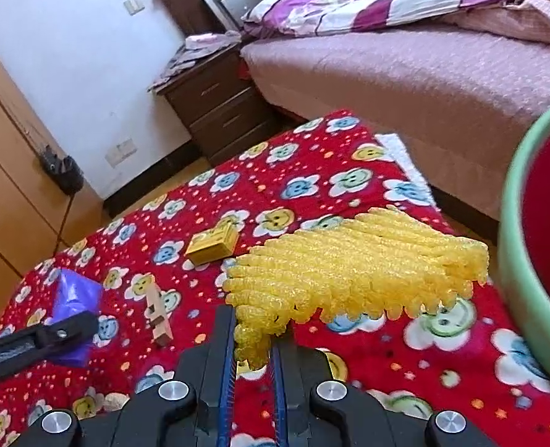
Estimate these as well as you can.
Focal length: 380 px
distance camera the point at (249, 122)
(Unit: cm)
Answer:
183.9
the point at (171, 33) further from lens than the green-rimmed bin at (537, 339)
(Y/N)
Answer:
Y
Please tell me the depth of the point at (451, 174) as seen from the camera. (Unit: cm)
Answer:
77.4
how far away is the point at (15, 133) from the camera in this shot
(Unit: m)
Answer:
1.337
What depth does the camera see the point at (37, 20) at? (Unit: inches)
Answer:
60.2
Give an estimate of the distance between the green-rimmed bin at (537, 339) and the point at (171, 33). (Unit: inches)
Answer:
83.5
